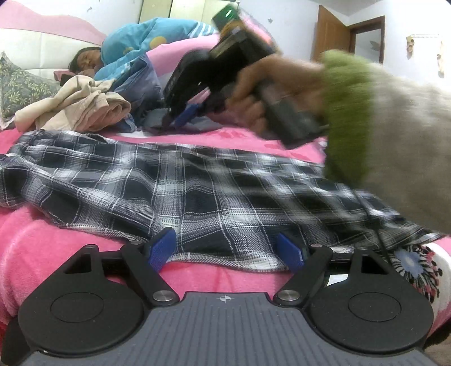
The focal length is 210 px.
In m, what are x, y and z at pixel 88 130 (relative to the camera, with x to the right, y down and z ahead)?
(-0.287, -0.113, 0.361)

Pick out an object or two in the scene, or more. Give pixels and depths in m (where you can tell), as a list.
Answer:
- white headboard (42, 48)
- person (87, 60): 0.764 m
- black-and-white plaid shirt (175, 191): 0.193 m
- blue garment (138, 82): 0.422 m
- beige garment (84, 110): 0.319 m
- pink blanket (56, 242): 0.099 m

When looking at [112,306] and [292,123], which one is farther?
[292,123]

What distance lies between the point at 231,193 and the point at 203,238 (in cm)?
7.7

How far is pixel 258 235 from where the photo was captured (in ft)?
0.490

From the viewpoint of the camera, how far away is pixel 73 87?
32.2 cm

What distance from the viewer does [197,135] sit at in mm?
495

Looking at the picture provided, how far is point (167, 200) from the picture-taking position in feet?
0.586

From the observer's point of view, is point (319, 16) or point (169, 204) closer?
point (169, 204)

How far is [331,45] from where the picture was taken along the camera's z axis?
6.282 ft

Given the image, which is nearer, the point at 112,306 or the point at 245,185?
the point at 112,306

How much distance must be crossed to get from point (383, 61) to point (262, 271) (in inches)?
98.44

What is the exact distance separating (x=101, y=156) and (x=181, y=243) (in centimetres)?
16.4

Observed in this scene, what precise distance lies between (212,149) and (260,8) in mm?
2713

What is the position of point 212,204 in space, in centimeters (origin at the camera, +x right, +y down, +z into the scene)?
(-1.3, 1.7, 18.2)

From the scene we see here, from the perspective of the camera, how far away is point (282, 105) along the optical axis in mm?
162

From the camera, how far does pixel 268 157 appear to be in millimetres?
333

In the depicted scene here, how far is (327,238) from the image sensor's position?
0.165 meters
